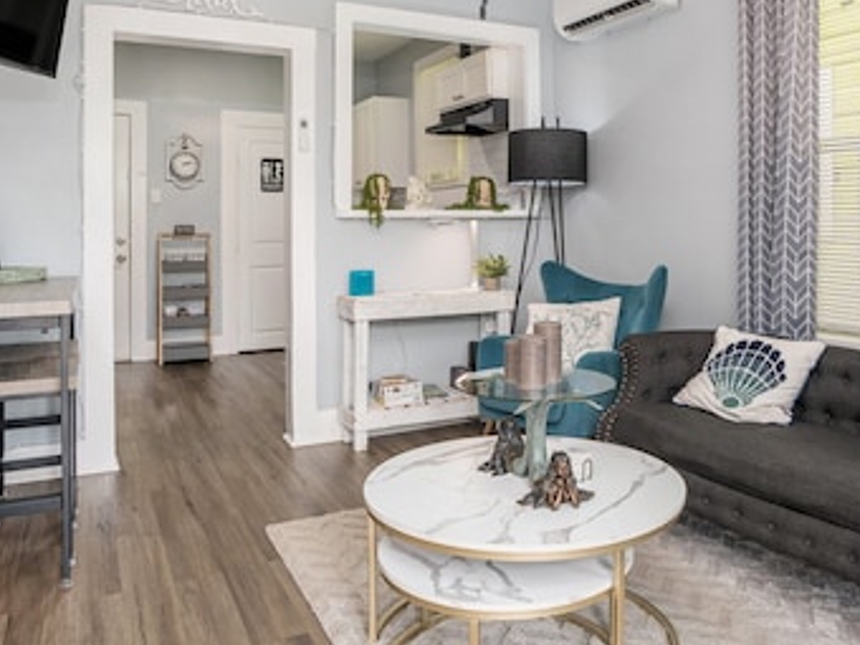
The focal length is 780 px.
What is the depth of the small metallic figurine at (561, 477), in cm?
196.7
